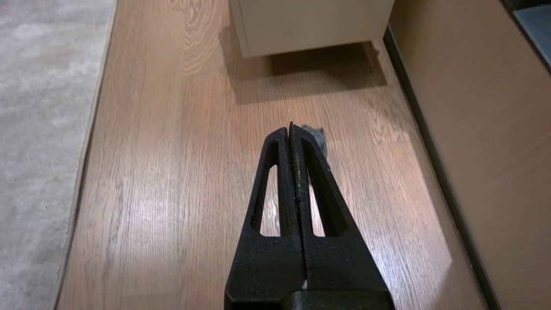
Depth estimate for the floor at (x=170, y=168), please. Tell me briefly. 32.2 in.
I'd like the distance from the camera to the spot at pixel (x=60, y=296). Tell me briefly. Approximately 27.3 in.
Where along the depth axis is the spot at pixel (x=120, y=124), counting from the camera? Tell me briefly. About 35.1 in.
